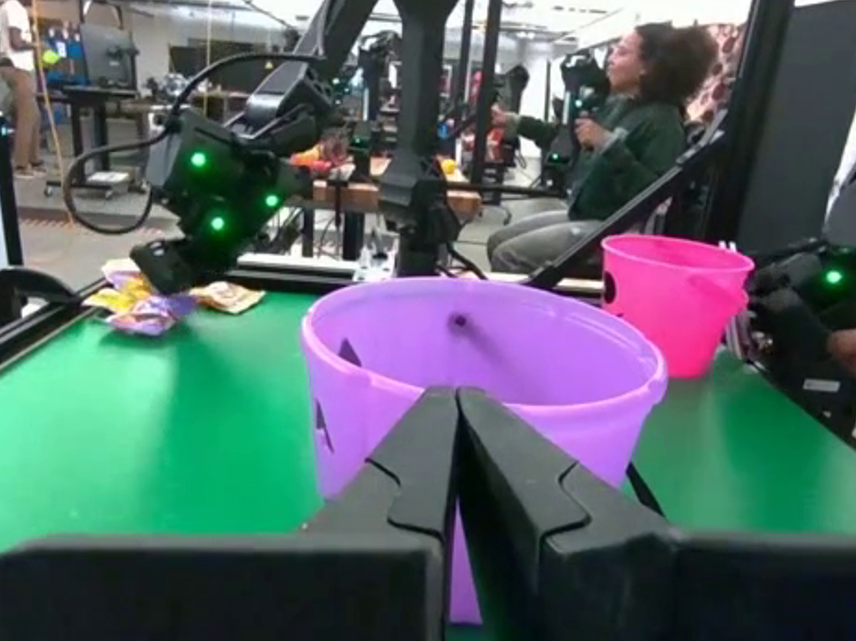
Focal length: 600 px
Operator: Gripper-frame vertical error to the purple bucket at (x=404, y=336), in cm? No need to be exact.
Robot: down by 9 cm
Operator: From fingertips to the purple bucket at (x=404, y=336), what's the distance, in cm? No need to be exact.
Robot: 27 cm
